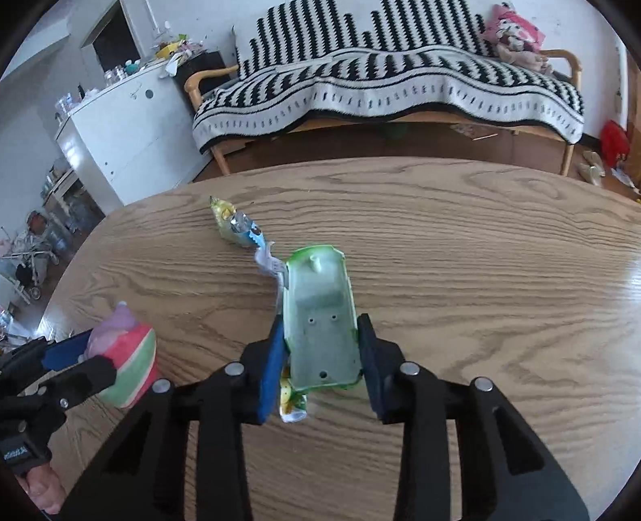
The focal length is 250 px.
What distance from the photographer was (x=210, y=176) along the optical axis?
4.641 ft

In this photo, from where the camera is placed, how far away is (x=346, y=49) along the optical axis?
2.868ft

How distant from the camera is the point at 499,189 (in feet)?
0.57

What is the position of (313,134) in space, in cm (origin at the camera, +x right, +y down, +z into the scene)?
(-4.4, -79.0, 141.8)

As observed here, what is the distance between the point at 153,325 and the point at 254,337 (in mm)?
106

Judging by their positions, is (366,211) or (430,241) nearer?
(430,241)

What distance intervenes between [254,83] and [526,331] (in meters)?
1.07

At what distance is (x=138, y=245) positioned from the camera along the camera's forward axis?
10.52 inches

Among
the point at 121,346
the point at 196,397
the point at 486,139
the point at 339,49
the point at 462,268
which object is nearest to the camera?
the point at 196,397

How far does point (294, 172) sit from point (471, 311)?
0.22m

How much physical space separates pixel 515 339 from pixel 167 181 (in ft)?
5.34

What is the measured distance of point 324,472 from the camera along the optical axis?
8.8cm

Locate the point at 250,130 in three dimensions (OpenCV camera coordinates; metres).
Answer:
(-0.274, -0.503, 0.844)

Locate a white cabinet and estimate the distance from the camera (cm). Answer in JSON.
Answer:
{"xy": [127, 131], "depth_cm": 88.2}

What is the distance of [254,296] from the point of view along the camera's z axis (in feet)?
0.55

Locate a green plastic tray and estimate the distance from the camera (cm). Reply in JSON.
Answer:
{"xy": [321, 317], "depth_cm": 12.1}

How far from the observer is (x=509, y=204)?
0.16 metres

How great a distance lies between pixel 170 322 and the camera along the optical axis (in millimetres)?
172

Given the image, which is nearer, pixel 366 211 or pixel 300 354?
pixel 300 354
